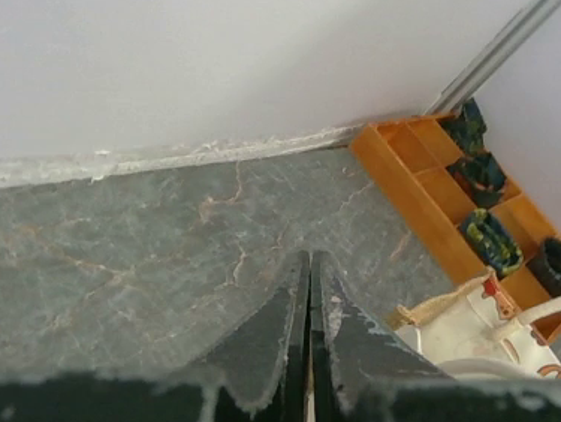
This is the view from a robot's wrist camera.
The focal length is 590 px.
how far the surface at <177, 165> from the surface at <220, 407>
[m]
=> Roughly 0.549 meters.
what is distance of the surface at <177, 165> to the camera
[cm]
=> Looks like 57.5 centimeters.
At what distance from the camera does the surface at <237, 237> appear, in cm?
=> 56.2 centimeters from the camera.
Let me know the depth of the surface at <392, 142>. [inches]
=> Roughly 32.4 inches.
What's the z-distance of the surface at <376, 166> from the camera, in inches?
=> Approximately 29.6 inches.
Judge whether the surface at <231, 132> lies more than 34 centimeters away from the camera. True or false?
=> True
